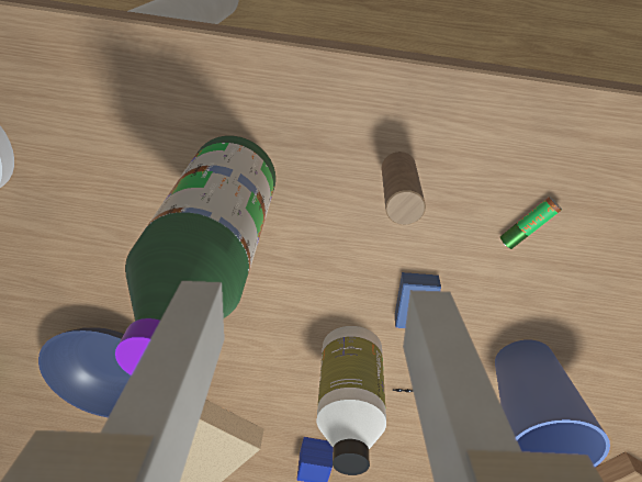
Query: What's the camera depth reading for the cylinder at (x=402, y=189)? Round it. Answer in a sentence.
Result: The estimated depth of the cylinder at (x=402, y=189) from the camera is 33 centimeters.
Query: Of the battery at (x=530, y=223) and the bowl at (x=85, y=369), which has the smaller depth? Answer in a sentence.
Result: The nearer to the camera, of the battery at (x=530, y=223) and the bowl at (x=85, y=369), is the battery.
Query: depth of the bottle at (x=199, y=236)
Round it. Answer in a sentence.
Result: Along the camera's viewing axis, the bottle at (x=199, y=236) is 27 centimeters out.
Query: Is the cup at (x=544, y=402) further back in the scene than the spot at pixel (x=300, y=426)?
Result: no
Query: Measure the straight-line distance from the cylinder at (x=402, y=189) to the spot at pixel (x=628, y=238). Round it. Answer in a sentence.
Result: The segment joining the cylinder at (x=402, y=189) and the spot at pixel (x=628, y=238) has a length of 22 centimeters.
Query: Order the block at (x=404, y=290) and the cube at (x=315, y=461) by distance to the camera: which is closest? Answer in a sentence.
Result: Looking at the block at (x=404, y=290) and the cube at (x=315, y=461), the camera sits closer to the block.
